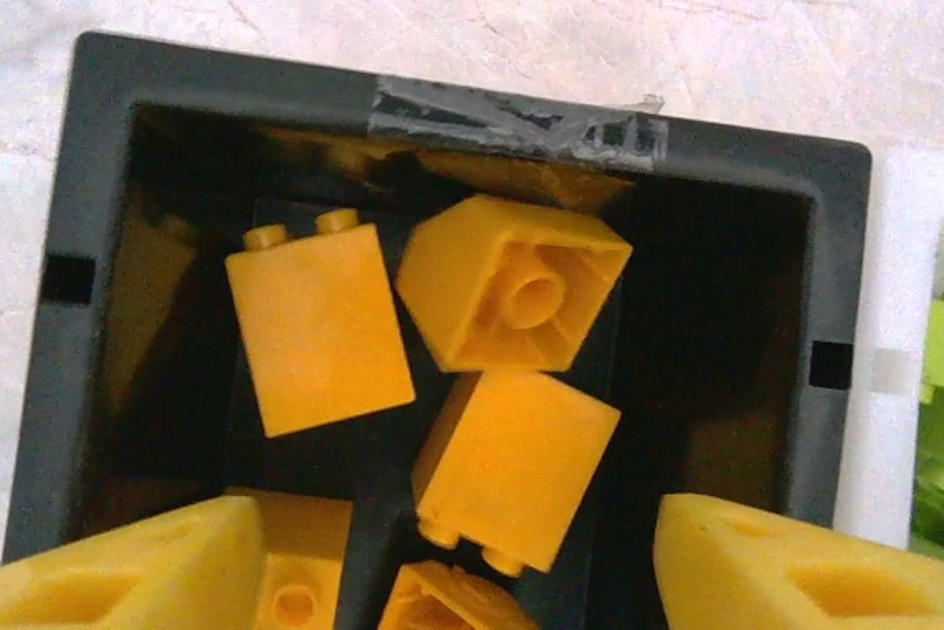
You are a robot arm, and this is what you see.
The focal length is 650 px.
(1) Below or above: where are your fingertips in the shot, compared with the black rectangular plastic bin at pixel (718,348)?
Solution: below
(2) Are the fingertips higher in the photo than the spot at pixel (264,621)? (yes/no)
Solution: yes
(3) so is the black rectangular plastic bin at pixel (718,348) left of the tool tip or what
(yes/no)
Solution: no
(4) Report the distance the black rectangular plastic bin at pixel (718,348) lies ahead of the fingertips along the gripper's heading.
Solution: 1.4 in
